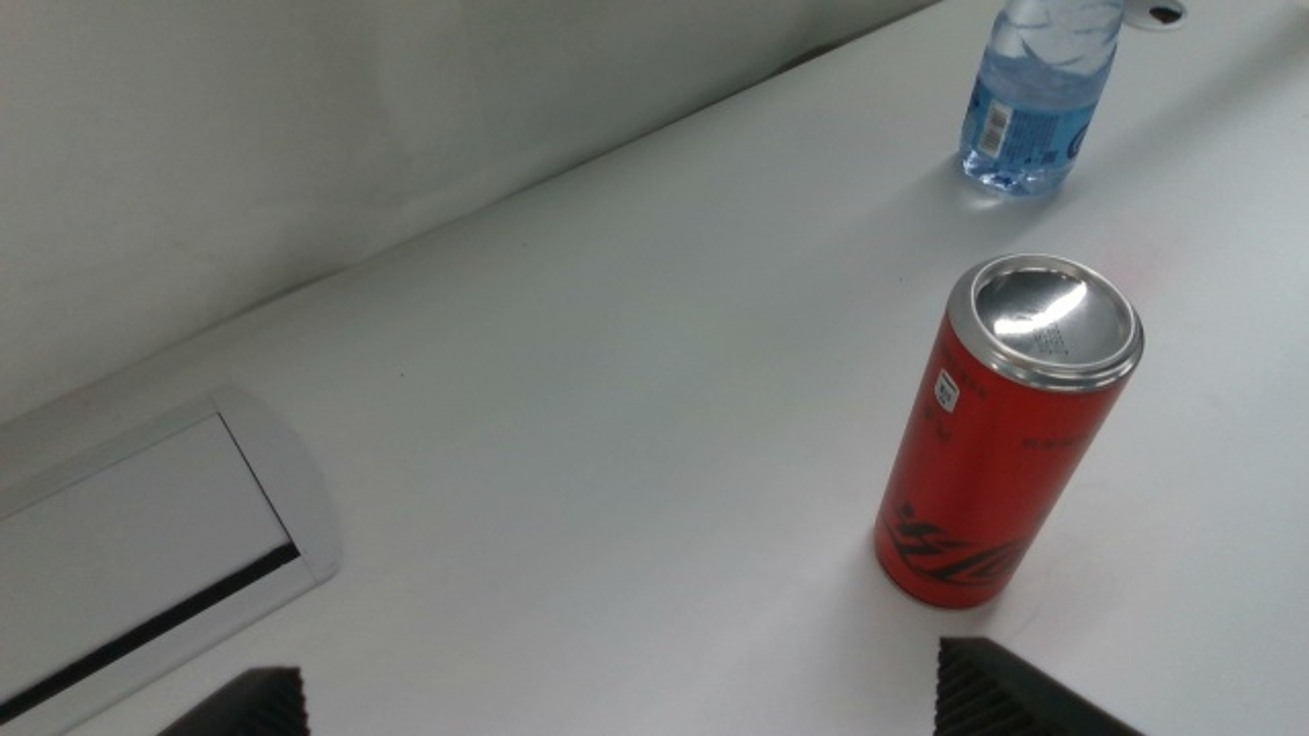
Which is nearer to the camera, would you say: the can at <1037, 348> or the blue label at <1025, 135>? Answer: can
